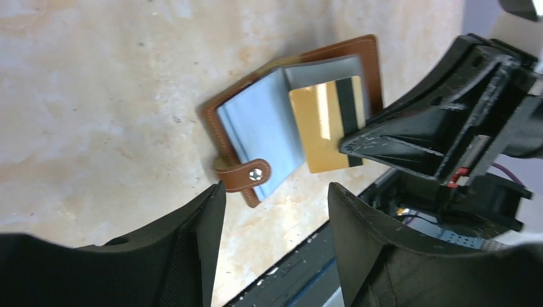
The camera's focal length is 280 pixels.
<question>If the brown leather wallet tows the gold credit card @ (326,102) behind it, which way is the pair heading in the image, right or left?</question>
<answer>Left.</answer>
<question>If the photo is rotated 180 degrees, on which side of the brown leather wallet does the gold credit card @ (326,102) appear, left or right?</question>
<answer>Left.</answer>
<question>With image rows numbered from the top starting at zero, is the row number of the brown leather wallet smaller than that of the gold credit card @ (326,102)?</question>
<answer>No.</answer>
<question>Rotate this image 180 degrees: would the brown leather wallet then appear lower than the gold credit card @ (326,102)?</question>
<answer>No.</answer>
